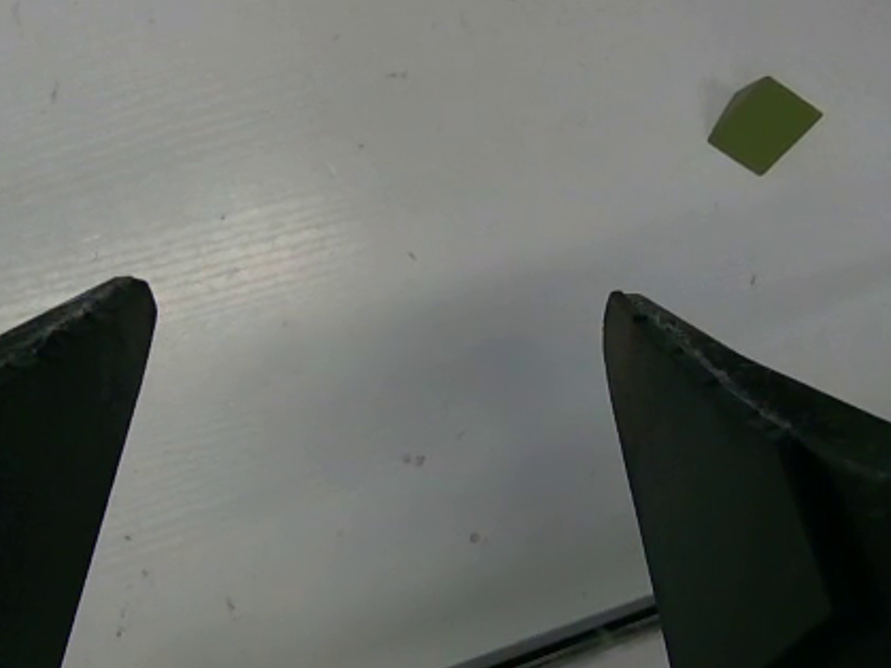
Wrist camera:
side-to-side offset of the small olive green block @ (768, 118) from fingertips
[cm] 16 cm right.
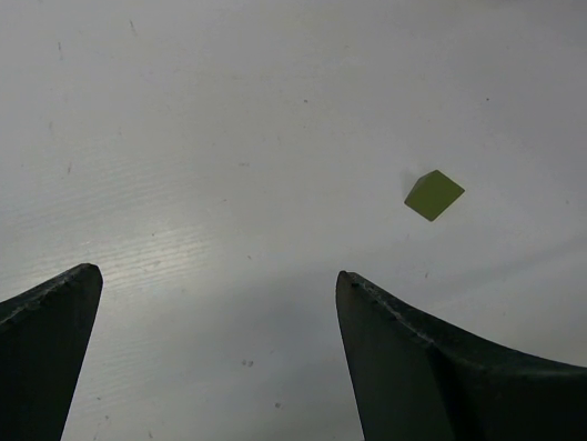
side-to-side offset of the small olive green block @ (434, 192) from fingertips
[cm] 17 cm right.
